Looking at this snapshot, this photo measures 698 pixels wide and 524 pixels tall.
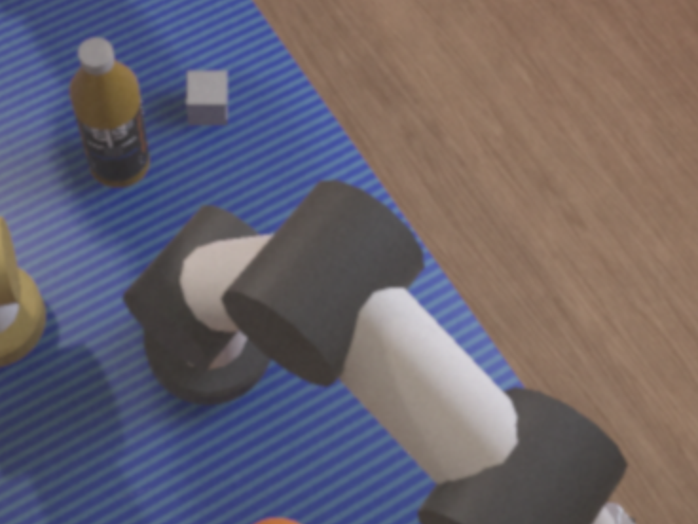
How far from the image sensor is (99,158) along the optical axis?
3.350 ft

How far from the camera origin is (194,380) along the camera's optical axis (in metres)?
0.963

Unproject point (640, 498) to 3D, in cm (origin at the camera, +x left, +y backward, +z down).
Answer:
(-48.5, -177.6, 39.5)

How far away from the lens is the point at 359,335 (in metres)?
0.667

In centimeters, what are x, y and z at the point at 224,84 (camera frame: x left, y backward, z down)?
(13.0, -108.9, -18.6)

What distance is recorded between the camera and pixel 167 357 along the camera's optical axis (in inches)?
38.15

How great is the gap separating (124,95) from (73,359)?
10.21 inches

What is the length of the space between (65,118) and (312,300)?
56.2cm

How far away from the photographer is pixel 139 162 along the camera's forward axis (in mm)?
1050

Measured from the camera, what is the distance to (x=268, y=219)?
107.6 centimetres

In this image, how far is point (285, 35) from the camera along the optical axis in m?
2.090

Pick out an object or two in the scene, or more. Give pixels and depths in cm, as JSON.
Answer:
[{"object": "bottle", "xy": [109, 116], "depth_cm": 95.1}, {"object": "cube", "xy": [207, 97], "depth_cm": 108.0}]

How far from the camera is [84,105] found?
94.5cm

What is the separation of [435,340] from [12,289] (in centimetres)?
39.3

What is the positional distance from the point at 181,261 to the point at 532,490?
34.5 centimetres
